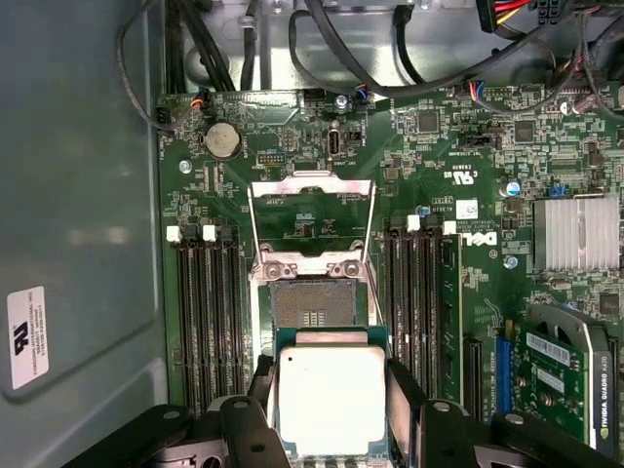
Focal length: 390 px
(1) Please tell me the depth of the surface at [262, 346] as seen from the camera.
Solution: Roughly 0.235 m
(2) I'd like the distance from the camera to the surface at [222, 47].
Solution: Roughly 0.247 m
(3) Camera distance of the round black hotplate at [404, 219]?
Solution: Not found
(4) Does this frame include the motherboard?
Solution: Yes
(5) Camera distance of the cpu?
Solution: Roughly 0.148 m
